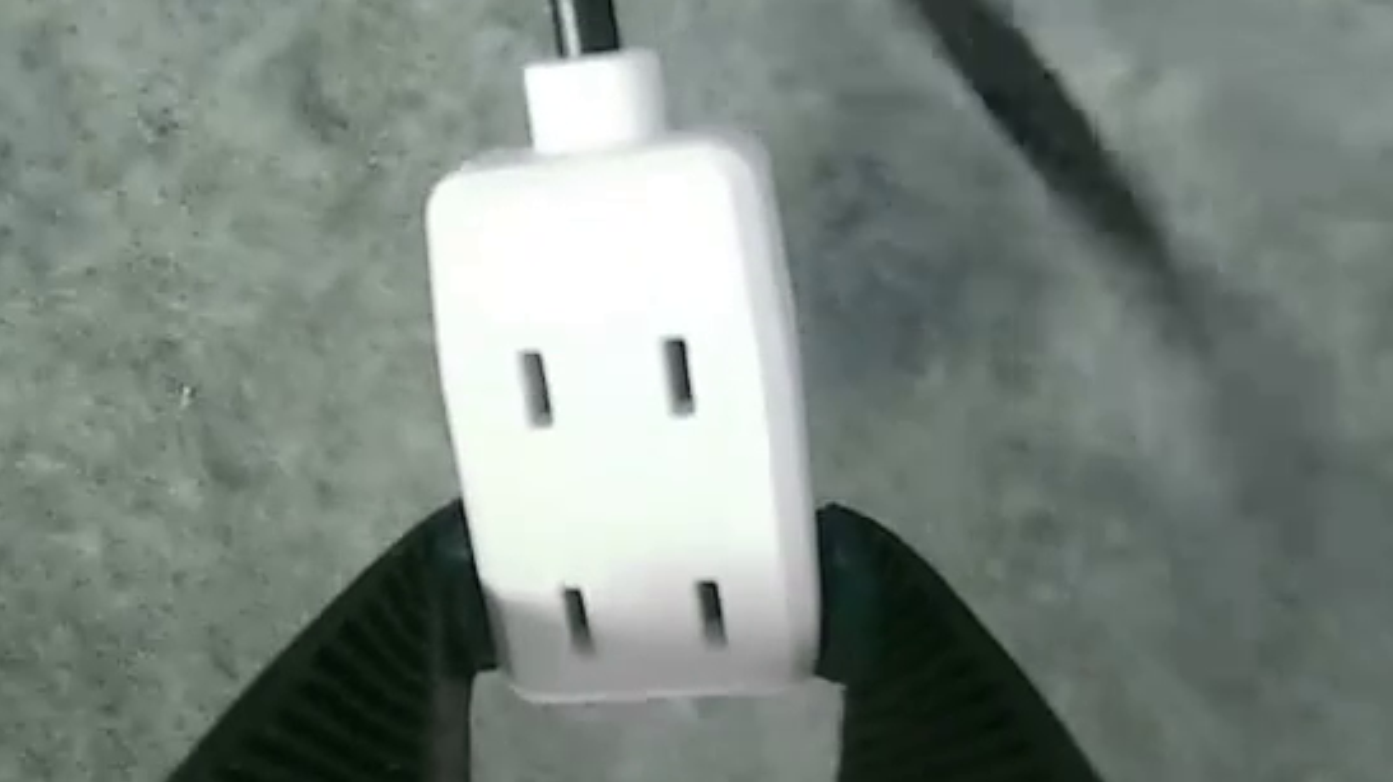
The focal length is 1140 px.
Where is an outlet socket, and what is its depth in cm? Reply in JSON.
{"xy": [617, 380], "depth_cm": 10.5}
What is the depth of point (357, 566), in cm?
18.7
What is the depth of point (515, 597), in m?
0.111
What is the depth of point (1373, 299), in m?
0.143
